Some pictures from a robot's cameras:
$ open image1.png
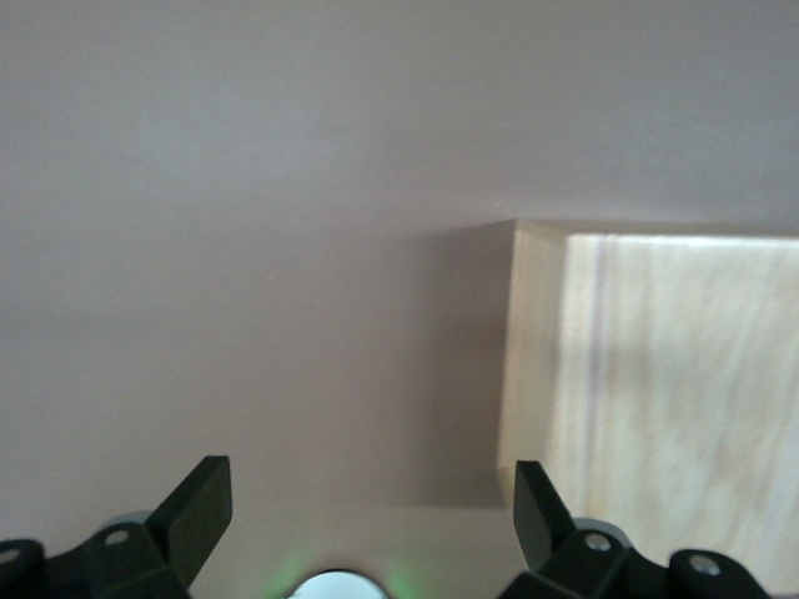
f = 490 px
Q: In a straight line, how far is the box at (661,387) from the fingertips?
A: Estimated at 0.348m.
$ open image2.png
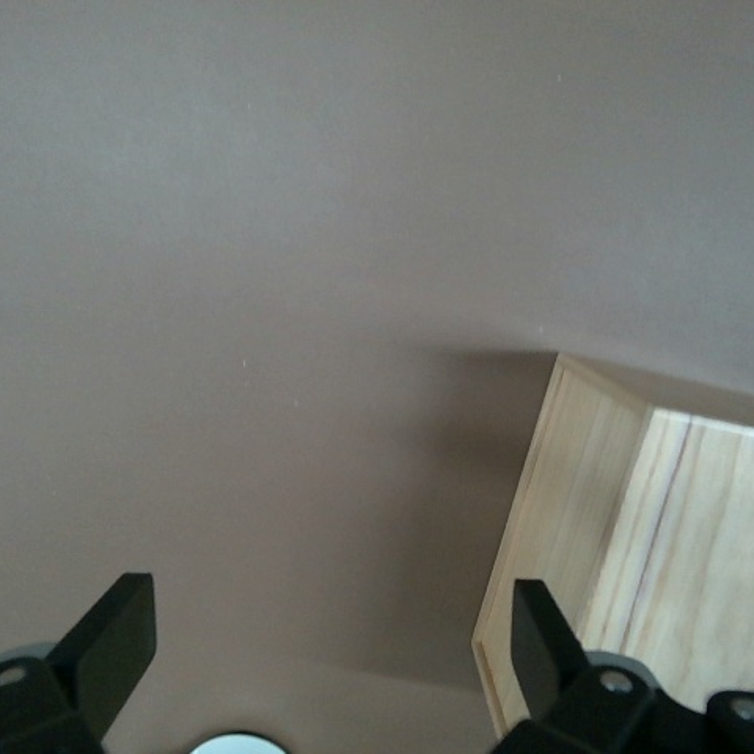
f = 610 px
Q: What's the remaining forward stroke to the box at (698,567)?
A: Around 0.270m to go.
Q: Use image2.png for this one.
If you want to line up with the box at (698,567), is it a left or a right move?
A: Pretty sure it's right.
